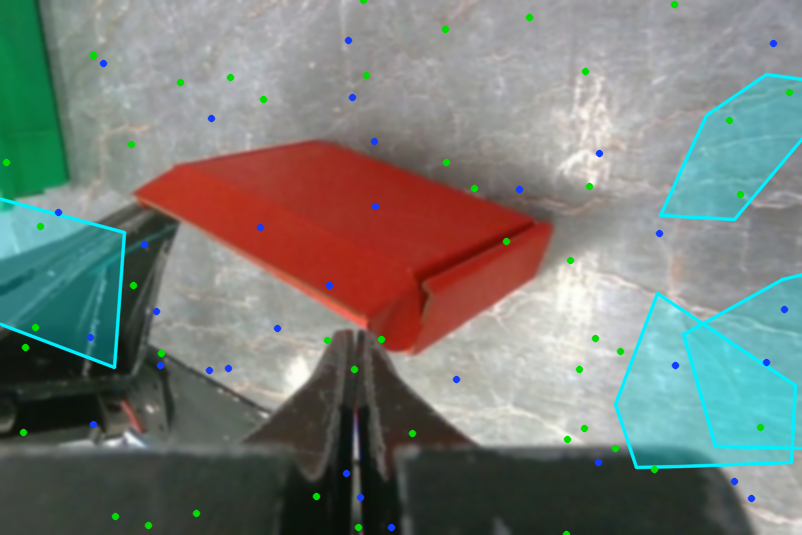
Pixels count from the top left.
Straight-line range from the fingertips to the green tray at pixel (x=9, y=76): 44.0 centimetres.
